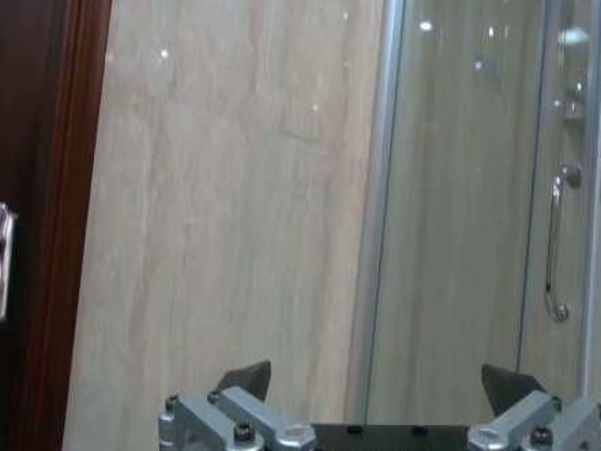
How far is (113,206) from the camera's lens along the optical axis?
750mm

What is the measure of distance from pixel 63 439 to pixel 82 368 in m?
0.084

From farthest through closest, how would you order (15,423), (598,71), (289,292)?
(289,292), (15,423), (598,71)

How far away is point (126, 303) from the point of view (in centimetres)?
75.9

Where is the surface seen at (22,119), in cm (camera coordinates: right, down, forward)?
(-45.1, -13.1, 78.7)

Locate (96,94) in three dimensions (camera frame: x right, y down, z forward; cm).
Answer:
(-30.9, -15.0, 72.1)

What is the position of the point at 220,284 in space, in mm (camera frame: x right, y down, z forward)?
(-140, 78, 814)

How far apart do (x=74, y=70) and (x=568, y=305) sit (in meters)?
0.755

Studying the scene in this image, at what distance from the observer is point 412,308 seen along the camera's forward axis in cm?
81.7

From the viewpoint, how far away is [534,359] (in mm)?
563

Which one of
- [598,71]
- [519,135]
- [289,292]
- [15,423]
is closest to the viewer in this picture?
[598,71]

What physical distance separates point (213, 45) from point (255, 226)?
0.821ft

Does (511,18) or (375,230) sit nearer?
(511,18)

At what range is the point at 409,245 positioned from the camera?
84.4cm

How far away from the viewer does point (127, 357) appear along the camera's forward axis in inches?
29.97

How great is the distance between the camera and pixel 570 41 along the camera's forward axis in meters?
0.575

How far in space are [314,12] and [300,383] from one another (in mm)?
544

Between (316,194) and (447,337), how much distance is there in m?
0.327

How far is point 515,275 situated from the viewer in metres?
0.600

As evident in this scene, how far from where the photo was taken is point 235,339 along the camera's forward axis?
0.825m

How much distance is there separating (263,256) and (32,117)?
416 mm

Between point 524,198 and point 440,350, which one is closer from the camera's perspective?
point 524,198

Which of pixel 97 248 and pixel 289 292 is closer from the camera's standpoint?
pixel 97 248
